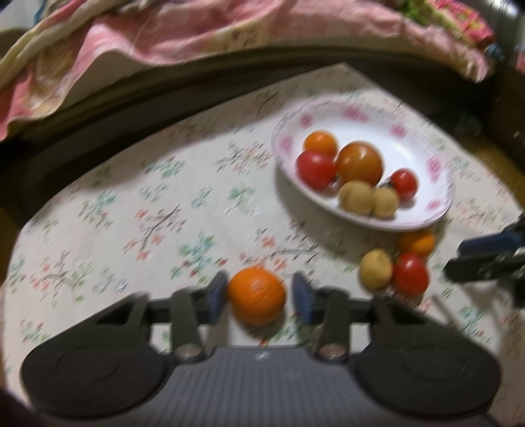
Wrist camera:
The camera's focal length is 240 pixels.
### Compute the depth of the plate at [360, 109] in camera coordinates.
about 26.0 centimetres

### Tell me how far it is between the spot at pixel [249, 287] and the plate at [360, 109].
about 24.8 centimetres

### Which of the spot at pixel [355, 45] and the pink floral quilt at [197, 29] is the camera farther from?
the spot at pixel [355, 45]

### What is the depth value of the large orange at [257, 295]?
about 13.4 centimetres

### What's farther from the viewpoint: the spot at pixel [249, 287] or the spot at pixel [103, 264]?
the spot at pixel [103, 264]

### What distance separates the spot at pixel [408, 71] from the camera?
about 41.0 centimetres

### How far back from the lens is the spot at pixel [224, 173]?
about 23.7 centimetres

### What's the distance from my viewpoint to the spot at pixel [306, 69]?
about 30.4 centimetres

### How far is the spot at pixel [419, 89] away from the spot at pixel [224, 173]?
about 57.8 centimetres

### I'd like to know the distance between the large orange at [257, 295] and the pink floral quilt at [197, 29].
about 28.4 centimetres

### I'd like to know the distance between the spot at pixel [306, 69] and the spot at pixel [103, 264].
about 35.0 centimetres

